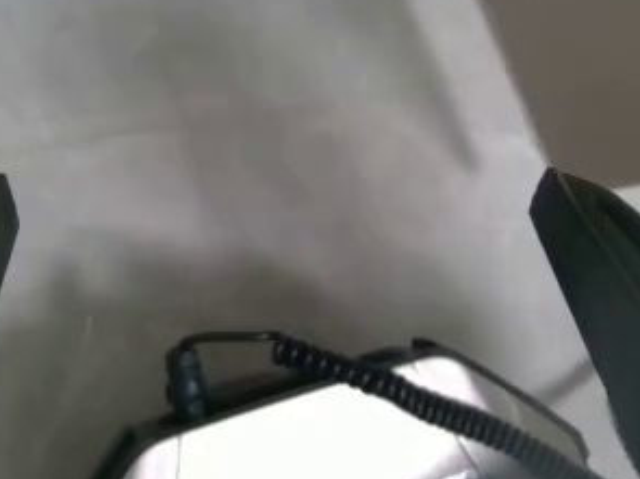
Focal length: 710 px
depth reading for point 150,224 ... 69 centimeters
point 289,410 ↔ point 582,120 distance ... 35 centimeters
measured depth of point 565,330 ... 86 centimeters
